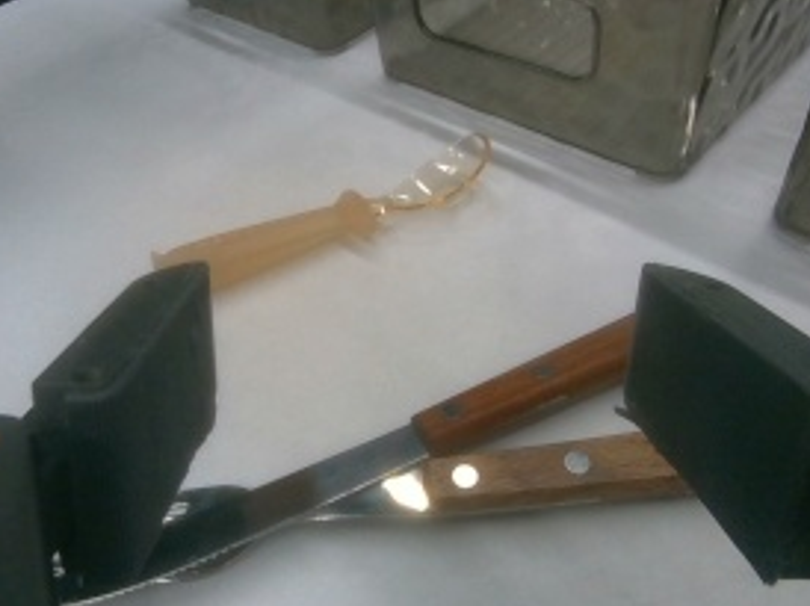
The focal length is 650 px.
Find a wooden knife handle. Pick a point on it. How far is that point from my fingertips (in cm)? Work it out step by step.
Where the fingertips would meet: at (413, 294), depth: about 11.2 cm
Wooden knife handle: at (569, 373), depth: about 16.8 cm
Ahead = object depth - fingertip depth = 16.8 - 11.2 = 5.6 cm
Right of the fingertips: about 4.5 cm
Down from the fingertips: about 2.4 cm
Distance = sqrt(ahead^2 + right^2 + down^2) = sqrt(5.6^2 + 4.5^2 + 2.4^2) = 7.6 cm
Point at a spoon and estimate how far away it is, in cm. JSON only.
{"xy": [255, 249], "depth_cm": 23.2}
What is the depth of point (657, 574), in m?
0.144
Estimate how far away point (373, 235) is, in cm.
23.8
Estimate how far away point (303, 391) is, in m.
0.196
